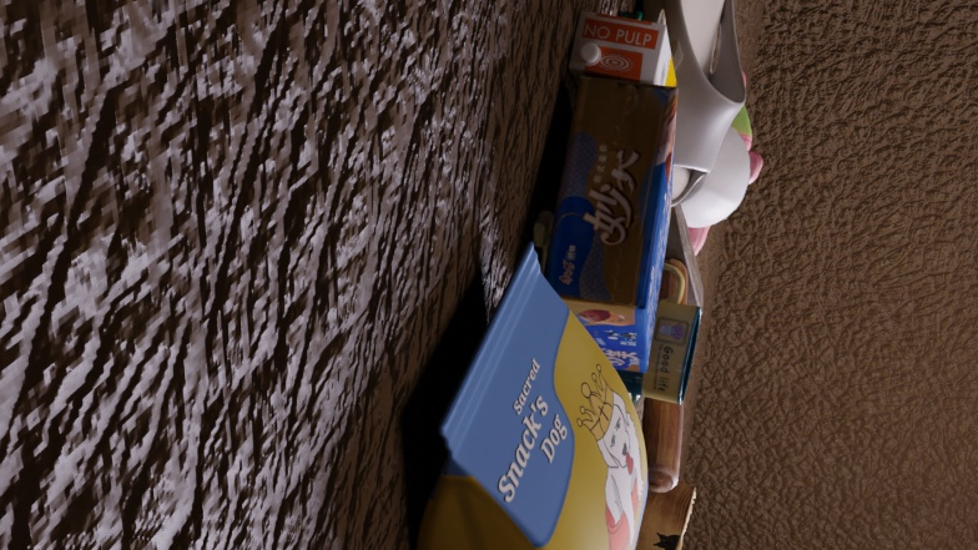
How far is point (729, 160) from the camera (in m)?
1.191
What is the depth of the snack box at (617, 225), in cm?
82.3
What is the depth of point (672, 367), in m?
1.048
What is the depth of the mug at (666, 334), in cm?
95.7
